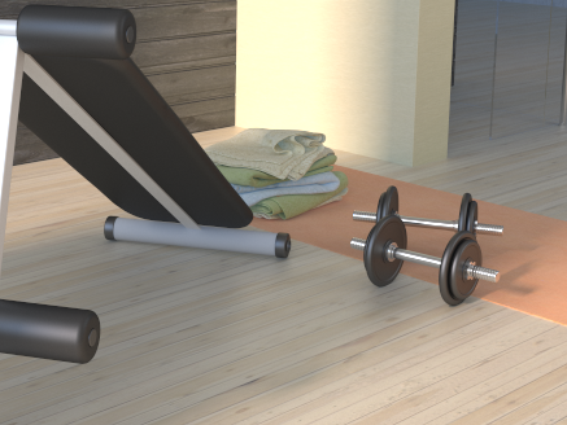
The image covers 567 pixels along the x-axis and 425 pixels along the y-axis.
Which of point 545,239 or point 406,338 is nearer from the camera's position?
point 406,338

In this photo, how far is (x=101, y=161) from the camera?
251 cm

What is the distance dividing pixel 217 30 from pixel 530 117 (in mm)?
1259

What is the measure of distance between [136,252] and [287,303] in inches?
20.5

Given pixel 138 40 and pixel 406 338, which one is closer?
pixel 406 338

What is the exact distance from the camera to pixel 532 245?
3148 mm

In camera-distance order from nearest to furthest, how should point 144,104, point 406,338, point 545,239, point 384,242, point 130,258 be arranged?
point 144,104
point 406,338
point 384,242
point 130,258
point 545,239

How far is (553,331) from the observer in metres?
2.57

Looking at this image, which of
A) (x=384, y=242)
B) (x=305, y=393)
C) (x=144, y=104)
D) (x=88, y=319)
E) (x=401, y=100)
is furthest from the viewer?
(x=401, y=100)

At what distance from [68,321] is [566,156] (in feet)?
9.20

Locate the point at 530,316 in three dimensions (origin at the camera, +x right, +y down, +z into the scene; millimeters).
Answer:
(551, 231, 2646)

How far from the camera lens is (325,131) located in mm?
4225

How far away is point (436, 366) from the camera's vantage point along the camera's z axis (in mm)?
2367

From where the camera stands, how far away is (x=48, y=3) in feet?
12.4

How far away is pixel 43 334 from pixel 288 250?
1.27 metres

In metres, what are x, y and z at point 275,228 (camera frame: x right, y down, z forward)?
(-0.02, 0.04, 3.23)

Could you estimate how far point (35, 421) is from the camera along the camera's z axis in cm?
207

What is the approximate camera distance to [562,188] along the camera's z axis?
3746 mm

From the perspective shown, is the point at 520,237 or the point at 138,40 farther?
the point at 138,40

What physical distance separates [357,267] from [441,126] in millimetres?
1252

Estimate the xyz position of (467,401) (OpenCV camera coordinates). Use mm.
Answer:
(343, 350, 2218)

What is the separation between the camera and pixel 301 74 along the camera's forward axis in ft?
13.9

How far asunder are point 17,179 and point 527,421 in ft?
6.76
